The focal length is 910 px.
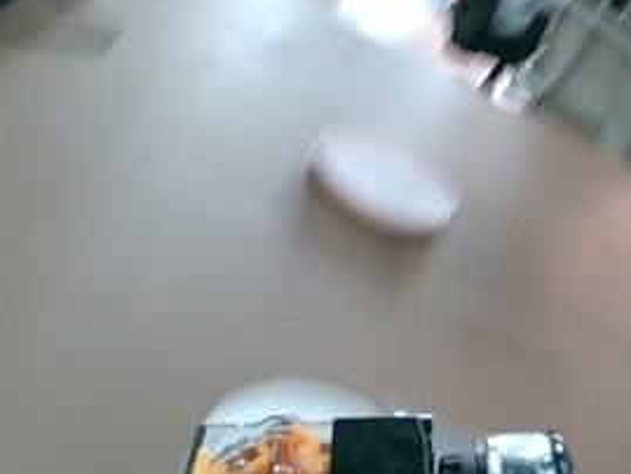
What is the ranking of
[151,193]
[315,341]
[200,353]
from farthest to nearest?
[151,193] > [315,341] > [200,353]

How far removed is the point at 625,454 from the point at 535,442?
0.763 meters

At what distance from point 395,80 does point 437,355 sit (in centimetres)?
70.3

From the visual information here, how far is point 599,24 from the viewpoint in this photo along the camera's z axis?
93.98 inches

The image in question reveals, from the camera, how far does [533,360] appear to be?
0.918 metres

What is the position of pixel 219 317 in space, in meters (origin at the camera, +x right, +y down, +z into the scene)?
(-0.076, 0.065, 0.764)

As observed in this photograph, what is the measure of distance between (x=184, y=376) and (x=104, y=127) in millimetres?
341

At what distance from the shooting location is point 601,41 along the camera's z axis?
239.2 centimetres

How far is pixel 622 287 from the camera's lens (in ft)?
3.847

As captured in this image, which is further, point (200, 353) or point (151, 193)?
point (151, 193)

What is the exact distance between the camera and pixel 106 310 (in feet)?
2.339

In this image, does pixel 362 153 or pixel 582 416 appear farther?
pixel 362 153

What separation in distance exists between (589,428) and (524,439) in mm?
755

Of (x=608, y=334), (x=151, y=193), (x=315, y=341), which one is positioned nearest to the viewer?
(x=315, y=341)

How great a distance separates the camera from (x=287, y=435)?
6.62 inches

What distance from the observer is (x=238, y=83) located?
116.7cm

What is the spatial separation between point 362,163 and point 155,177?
0.269 meters

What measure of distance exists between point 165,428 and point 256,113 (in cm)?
55.3

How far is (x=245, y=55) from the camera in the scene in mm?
1250

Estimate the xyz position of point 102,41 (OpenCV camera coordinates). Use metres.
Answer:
(-0.247, -0.230, 1.094)

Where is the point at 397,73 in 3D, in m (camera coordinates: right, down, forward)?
(0.136, -0.268, 1.477)

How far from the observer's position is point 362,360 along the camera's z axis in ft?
2.612

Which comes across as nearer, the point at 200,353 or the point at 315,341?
the point at 200,353
